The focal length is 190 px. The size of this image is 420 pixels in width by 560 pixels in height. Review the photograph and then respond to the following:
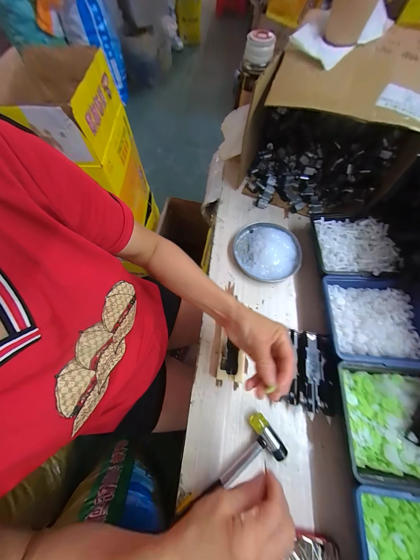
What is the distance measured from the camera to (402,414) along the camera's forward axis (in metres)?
0.283

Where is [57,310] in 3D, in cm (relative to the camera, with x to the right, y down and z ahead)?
(-15.0, 3.0, 19.1)

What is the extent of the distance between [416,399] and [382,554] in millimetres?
194

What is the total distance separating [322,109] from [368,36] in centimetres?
17.5

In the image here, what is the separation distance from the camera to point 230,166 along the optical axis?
0.554 metres

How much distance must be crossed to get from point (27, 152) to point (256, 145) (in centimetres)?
46.9

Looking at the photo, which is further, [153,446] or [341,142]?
[153,446]

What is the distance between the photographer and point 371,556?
236 millimetres

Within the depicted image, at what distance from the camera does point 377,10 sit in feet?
0.942

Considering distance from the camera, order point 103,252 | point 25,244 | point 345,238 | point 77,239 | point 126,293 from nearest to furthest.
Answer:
point 25,244
point 77,239
point 103,252
point 126,293
point 345,238

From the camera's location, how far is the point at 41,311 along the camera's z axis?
18.2 cm

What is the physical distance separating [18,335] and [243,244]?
1.291 feet

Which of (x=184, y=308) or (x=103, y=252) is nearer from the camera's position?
(x=103, y=252)

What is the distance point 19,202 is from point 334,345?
42.4 centimetres

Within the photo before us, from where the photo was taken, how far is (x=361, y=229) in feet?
1.286

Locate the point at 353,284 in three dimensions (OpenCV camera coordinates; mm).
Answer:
(271, 9, 365)

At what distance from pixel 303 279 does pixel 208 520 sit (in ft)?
1.484

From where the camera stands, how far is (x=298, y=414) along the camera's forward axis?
0.317 metres

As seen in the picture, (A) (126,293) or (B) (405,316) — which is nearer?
(A) (126,293)

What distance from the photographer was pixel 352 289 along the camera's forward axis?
1.191ft

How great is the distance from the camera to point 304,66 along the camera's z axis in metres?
0.305

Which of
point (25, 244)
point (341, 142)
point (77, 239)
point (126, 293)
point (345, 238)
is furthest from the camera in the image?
point (341, 142)

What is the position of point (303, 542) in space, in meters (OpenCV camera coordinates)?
(0.126, 0.354, 0.261)
